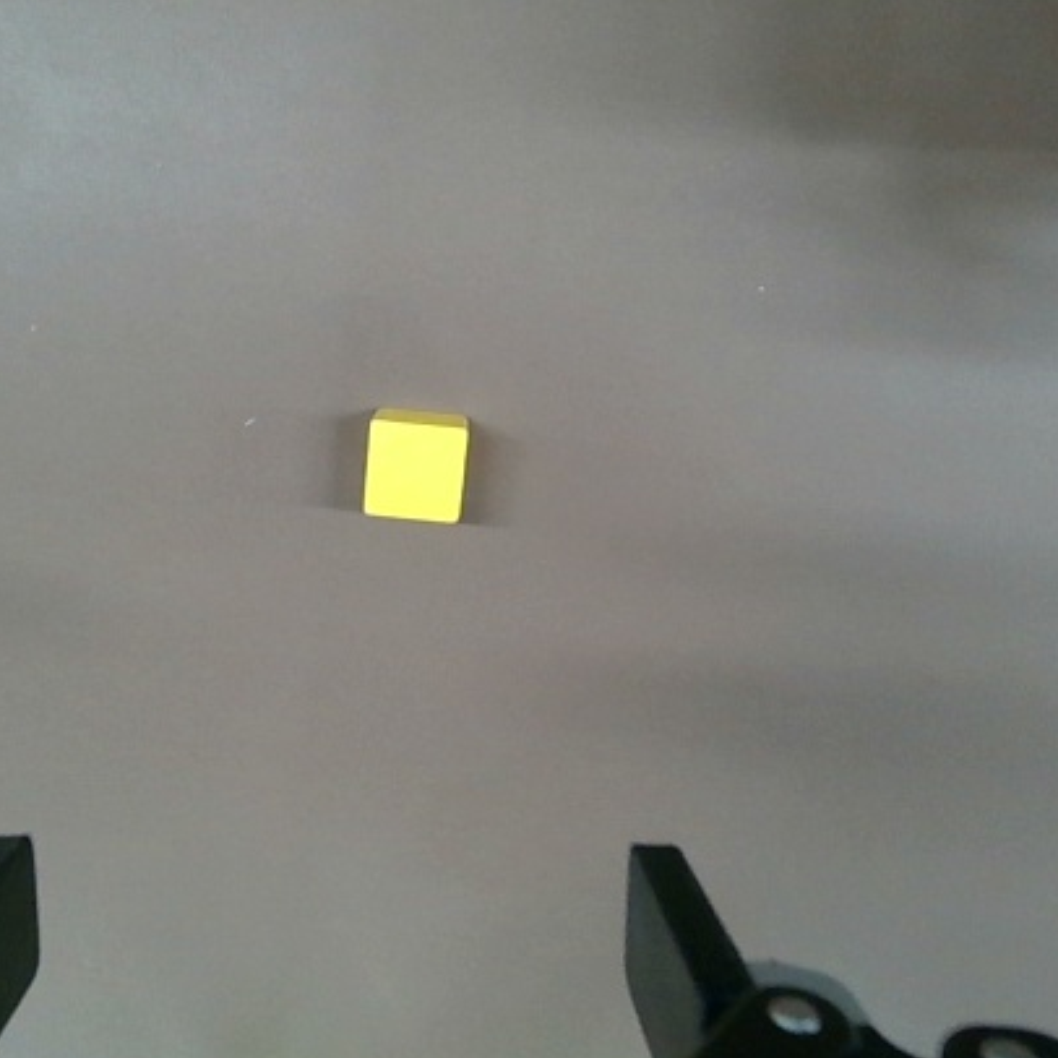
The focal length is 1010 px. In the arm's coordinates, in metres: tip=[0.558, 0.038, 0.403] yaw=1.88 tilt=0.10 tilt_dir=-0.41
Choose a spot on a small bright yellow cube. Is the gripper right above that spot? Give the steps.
Small bright yellow cube: pixel (415, 446)
Going straight down, the gripper lands at: (428, 483)
Offset right in the picture ≈ -0.007 m
Offset up in the picture ≈ 0.019 m
Picture right, in the arm's axes = (cos(yaw), sin(yaw)) = (cos(1.88), sin(1.88)) = (-0.304, 0.953)
Picture up, in the arm's axes = (-sin(yaw), cos(yaw)) = (-0.953, -0.304)
Move = offset right × picture right + offset up × picture up = -0.007 × (-0.304, 0.953) + 0.019 × (-0.953, -0.304) = (-0.016, -0.012) m
Goal = tip + move = (0.558, 0.038) + (-0.016, -0.012) = (0.542, 0.026) m
Length of the move = √((-0.016)² + (-0.012)²) = 0.02000 m
Lined up (within 0.02 m)? 0.02000 ≥ 0.02, so no
